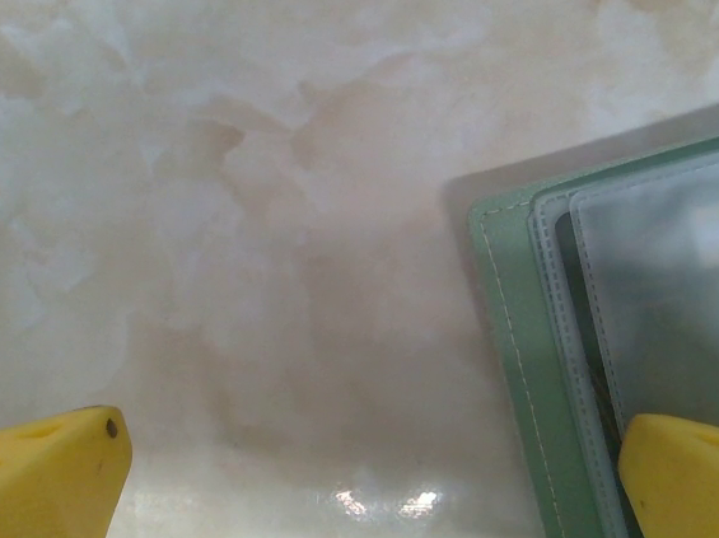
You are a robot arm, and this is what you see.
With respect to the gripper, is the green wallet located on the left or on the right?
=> right
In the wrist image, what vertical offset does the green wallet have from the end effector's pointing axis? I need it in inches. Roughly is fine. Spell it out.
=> one inch up
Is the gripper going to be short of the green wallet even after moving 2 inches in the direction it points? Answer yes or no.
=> no
